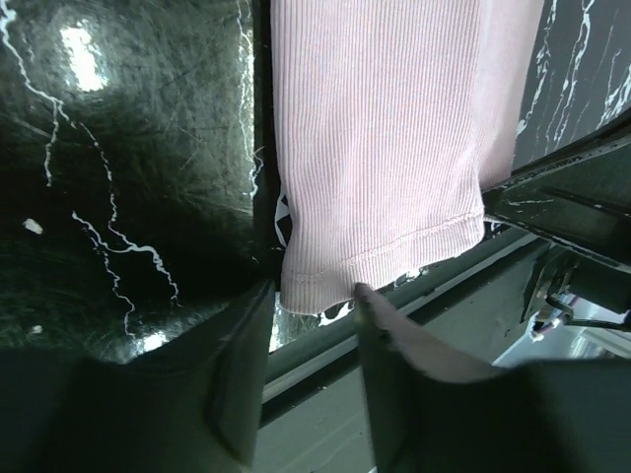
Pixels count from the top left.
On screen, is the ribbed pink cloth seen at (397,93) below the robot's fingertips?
No
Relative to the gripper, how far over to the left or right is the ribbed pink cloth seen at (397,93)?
Right by 0.032 m
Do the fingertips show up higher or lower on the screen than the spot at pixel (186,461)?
Higher
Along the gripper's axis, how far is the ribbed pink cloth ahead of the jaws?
0.055 m
